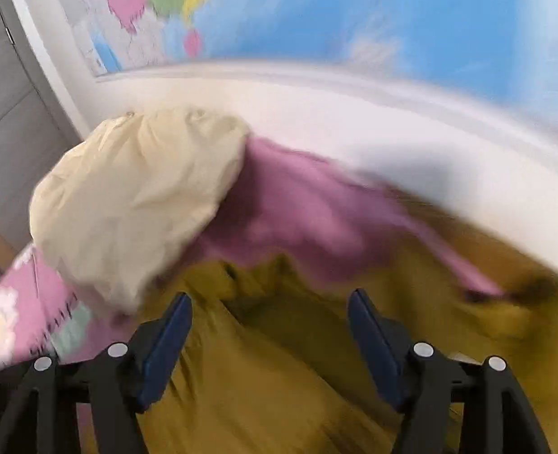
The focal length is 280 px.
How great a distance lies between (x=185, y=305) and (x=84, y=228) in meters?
0.182

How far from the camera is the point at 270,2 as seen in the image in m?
0.173

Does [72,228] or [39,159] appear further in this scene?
[39,159]

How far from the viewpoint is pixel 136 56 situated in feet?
1.129

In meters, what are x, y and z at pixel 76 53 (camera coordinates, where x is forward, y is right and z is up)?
(0.486, -0.538, 0.465)

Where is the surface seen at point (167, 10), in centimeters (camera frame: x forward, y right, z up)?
(23.4, -12.8, 25.4)

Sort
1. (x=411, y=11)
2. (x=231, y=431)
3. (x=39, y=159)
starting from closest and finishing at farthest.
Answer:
(x=411, y=11)
(x=231, y=431)
(x=39, y=159)

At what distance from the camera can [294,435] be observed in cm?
13.8

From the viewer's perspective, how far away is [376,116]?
20.5 centimetres

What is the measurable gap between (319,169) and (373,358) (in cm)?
20.6

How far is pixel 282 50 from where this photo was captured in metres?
0.207

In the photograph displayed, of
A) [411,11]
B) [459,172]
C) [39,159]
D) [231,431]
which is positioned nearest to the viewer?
[411,11]

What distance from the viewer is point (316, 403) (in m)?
0.148

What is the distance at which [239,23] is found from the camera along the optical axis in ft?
0.675

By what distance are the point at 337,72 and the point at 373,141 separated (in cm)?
6.7

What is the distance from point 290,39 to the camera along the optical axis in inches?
7.66

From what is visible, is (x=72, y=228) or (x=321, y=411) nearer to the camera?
(x=321, y=411)

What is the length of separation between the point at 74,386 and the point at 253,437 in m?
0.135

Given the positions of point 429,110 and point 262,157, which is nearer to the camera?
point 429,110

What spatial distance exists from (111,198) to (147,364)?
199 mm

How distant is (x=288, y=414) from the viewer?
14.7 cm

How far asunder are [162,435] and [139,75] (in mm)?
500

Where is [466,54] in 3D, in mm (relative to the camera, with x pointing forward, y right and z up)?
(119, 119, 106)
